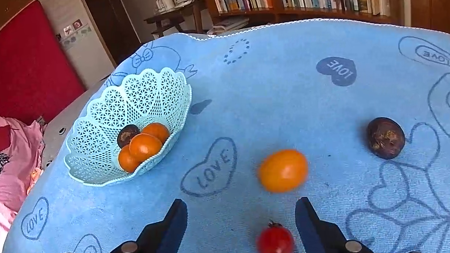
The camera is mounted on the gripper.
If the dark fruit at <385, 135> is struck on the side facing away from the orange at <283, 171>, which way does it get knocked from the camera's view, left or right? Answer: left
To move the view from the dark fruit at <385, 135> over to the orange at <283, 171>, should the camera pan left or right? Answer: left
